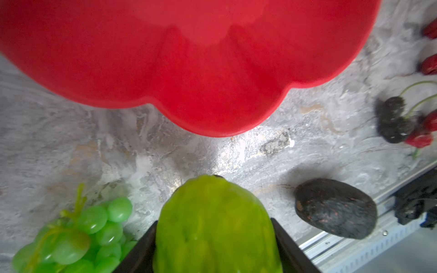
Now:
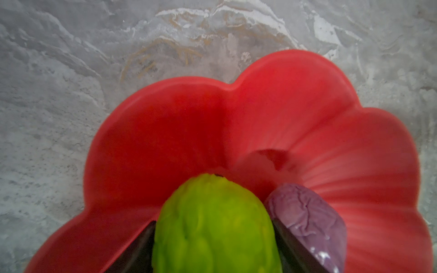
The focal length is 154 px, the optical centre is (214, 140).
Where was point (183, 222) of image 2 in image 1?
moved
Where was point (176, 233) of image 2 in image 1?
moved
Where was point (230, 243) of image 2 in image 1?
moved
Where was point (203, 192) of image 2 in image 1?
moved
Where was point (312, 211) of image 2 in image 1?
moved
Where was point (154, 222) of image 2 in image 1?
on the gripper
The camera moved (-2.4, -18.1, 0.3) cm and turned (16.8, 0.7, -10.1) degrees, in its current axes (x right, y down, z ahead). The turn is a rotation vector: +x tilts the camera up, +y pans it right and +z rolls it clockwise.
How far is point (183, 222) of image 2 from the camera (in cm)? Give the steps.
Same point in image 1: it moved, so can't triangulate
Depth ≈ 7.0 cm
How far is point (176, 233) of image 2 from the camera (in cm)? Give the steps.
Same point in image 1: it moved, so can't triangulate
Depth ≈ 6.9 cm
